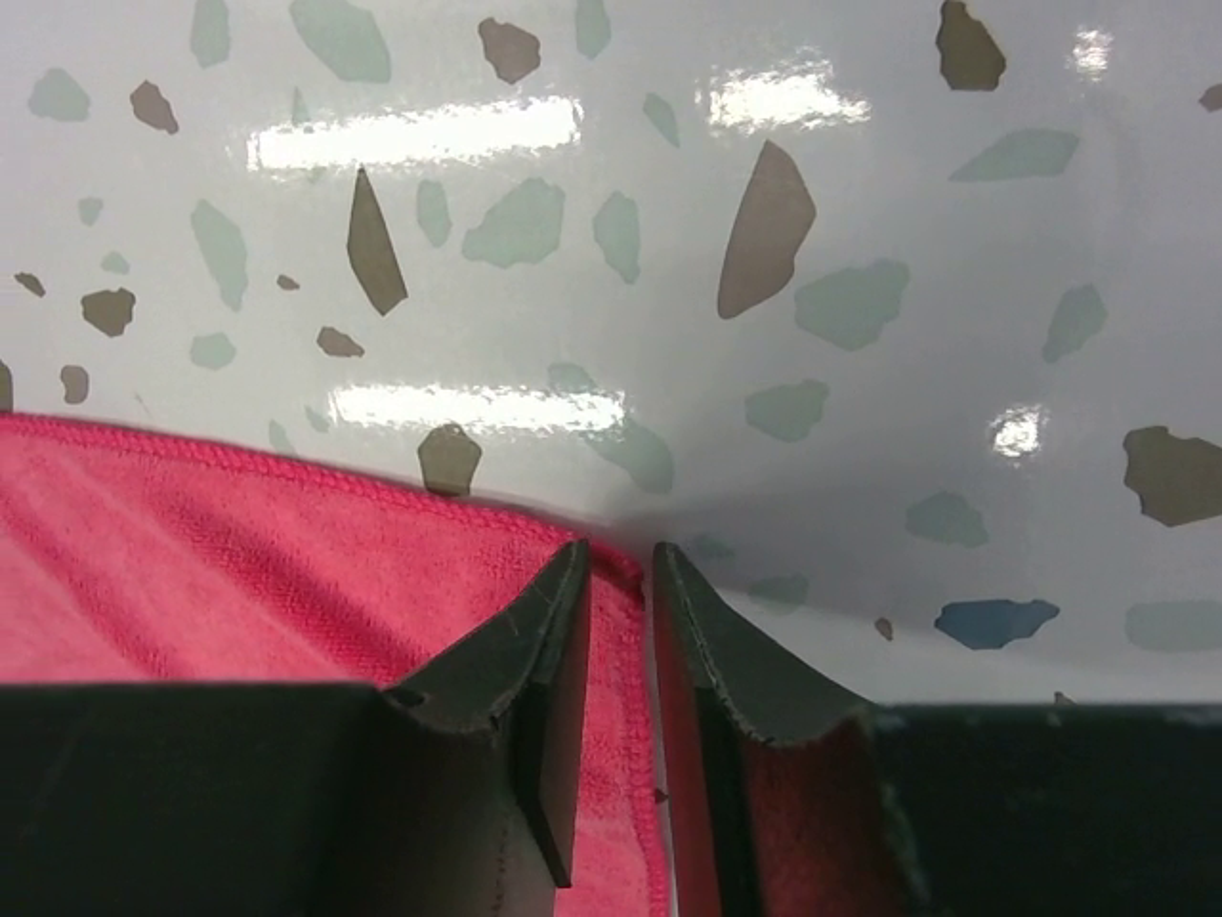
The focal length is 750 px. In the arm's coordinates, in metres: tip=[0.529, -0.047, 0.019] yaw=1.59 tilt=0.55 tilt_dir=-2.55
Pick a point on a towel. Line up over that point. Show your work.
Towel: at (231, 554)
Where the gripper would land: (626, 549)
Offset right in the picture ≈ -0.105 m
Offset up in the picture ≈ -0.020 m
Picture right, in the arm's axes = (cos(yaw), sin(yaw)) = (cos(1.59), sin(1.59)) = (-0.019, 1.000)
Picture up, in the arm's axes = (-sin(yaw), cos(yaw)) = (-1.000, -0.019)
Move = offset right * picture right + offset up * picture up = -0.105 * (-0.019, 1.000) + (-0.020) * (-1.000, -0.019) = (0.022, -0.105) m
Target = tip + move = (0.529, -0.047) + (0.022, -0.105) = (0.551, -0.152) m
Distance to move = sqrt(0.022^2 + (-0.105)^2) = 0.107 m
Lined up already (within 0.02 m)? 0.107 >= 0.02, so no
